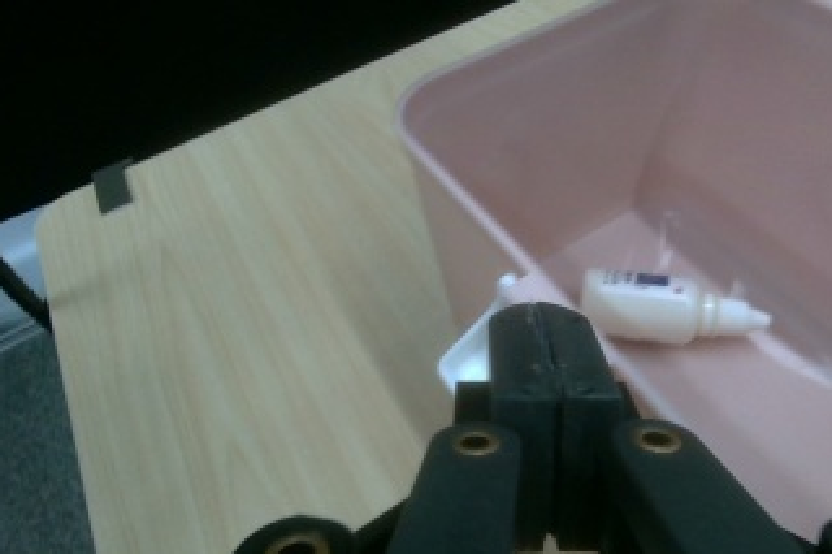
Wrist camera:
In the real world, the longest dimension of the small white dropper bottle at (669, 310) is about 3.4 in.
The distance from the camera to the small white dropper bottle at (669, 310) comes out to 10.0 in.
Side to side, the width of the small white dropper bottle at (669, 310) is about 1.2 in.
